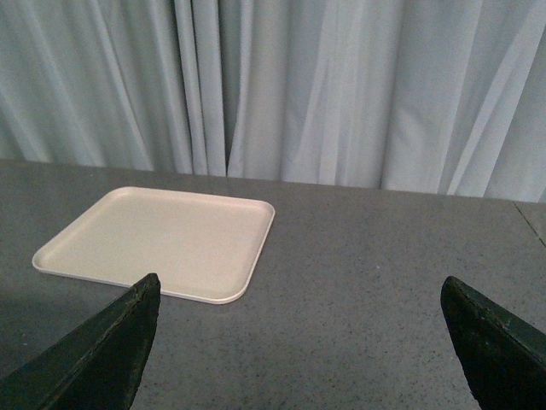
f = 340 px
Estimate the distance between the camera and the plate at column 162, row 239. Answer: Roughly 20.1 inches.
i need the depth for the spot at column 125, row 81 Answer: Roughly 24.2 inches.
